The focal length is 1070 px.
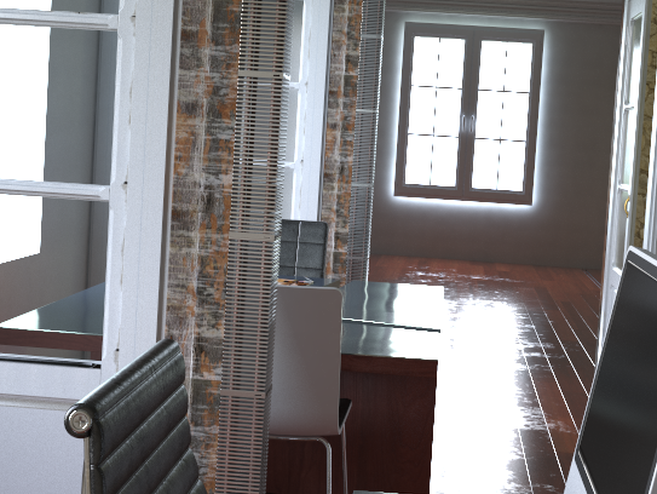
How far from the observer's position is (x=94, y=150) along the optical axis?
2753 millimetres

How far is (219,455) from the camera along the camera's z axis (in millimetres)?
2727

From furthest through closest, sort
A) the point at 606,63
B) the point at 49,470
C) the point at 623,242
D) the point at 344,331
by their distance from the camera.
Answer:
the point at 606,63
the point at 623,242
the point at 344,331
the point at 49,470

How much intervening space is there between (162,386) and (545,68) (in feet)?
36.1

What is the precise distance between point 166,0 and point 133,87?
0.76 ft

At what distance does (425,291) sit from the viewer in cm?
491

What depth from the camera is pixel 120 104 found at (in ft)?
8.92

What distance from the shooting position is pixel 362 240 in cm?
582

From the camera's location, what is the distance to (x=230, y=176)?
268 cm

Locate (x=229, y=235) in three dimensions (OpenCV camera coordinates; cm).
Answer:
(-24, -3, 267)

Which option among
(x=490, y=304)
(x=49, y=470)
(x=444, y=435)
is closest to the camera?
(x=49, y=470)

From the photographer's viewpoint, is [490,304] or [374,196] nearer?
[490,304]

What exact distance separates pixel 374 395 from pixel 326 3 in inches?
102

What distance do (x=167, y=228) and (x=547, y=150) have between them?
387 inches

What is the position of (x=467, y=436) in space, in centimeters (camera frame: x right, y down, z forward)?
(64, 87, 496)

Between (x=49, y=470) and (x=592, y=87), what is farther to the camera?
(x=592, y=87)

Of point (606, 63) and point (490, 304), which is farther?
point (606, 63)

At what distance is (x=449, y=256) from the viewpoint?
12.3 metres

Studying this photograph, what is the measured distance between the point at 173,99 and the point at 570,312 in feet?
21.7

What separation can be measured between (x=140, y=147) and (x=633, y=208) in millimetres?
3312

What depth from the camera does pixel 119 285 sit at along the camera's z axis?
2762 mm

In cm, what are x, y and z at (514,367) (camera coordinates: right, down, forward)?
(114, 74, 654)

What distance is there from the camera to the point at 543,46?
11957 millimetres
